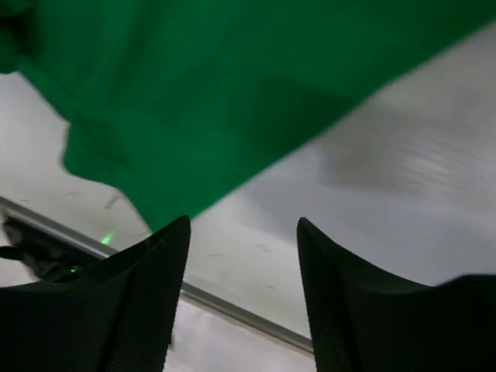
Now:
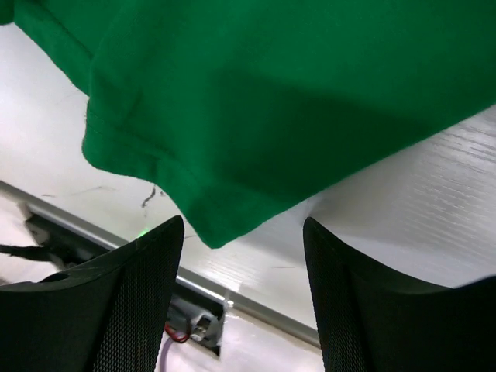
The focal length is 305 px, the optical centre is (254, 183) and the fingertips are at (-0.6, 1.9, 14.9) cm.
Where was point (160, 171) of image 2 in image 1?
[119, 178]
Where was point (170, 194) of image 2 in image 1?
[129, 196]
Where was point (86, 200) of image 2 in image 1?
[59, 204]
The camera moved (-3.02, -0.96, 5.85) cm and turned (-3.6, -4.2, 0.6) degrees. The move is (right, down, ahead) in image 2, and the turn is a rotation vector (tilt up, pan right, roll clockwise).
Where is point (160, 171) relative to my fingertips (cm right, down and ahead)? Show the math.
Same point in image 1: (119, 178)
Lens distortion: small, but the point shifts too little to triangulate reliably
Depth by eye ≈ 14.8 cm
Right of the camera = (x − centre x) × depth ÷ focal length = (160 − 254) × 14.8 ÷ 305 = -4.6 cm
Down from the camera = (y − centre y) × depth ÷ focal length = (171 − 183) × 14.8 ÷ 305 = -0.6 cm
From the fingertips = (right, down, depth) − fingertips = (-4.6, -0.6, 14.8) − (-0.6, 1.9, 14.9) = (-4.0, -2.5, -0.1) cm
Would closing now pinch that exact spot? no
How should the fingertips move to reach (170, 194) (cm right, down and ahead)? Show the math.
Same point in image 1: (129, 196)
Lens distortion: small, but the point shifts too little to triangulate reliably
Depth by eye ≈ 15.3 cm
Right of the camera = (x − centre x) × depth ÷ focal length = (170 − 254) × 15.3 ÷ 305 = -4.2 cm
Down from the camera = (y − centre y) × depth ÷ focal length = (194 − 183) × 15.3 ÷ 305 = 0.6 cm
From the fingertips = (right, down, depth) − fingertips = (-4.2, 0.6, 15.3) − (-0.6, 1.9, 14.9) = (-3.6, -1.3, 0.4) cm
Would closing now pinch that exact spot? maybe
